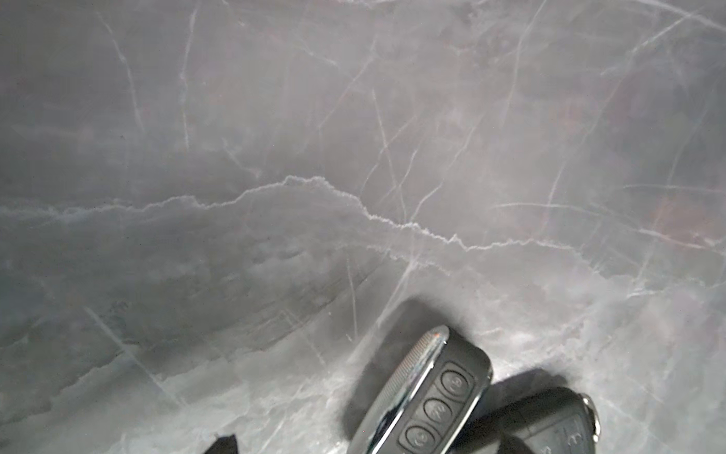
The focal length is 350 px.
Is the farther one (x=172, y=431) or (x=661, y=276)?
(x=661, y=276)

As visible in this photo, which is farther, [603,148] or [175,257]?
[603,148]

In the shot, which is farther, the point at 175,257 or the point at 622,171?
the point at 622,171

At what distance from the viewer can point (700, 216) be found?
0.164 meters

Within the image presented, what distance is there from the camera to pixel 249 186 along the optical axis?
0.472 ft

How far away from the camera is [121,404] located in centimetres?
13.4

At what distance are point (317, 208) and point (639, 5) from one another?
0.175m

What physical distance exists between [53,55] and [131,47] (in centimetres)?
2.8

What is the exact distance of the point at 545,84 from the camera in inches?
6.27

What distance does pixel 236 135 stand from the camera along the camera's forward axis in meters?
0.145

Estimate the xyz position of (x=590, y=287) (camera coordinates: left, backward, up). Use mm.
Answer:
(-106, -156, -27)

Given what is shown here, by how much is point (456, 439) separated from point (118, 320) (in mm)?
142

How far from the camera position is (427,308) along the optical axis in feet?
0.485

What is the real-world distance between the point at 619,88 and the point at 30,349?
26.8 centimetres

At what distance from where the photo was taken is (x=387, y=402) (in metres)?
0.133

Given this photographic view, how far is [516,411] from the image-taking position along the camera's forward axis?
0.140 meters

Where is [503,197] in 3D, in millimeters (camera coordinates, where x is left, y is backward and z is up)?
(-63, -154, 12)

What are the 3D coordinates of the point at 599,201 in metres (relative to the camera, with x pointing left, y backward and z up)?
(-0.110, -0.159, 0.010)

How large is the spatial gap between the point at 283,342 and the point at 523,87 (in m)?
0.148

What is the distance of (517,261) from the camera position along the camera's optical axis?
15.3 centimetres

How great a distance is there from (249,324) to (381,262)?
5.9cm
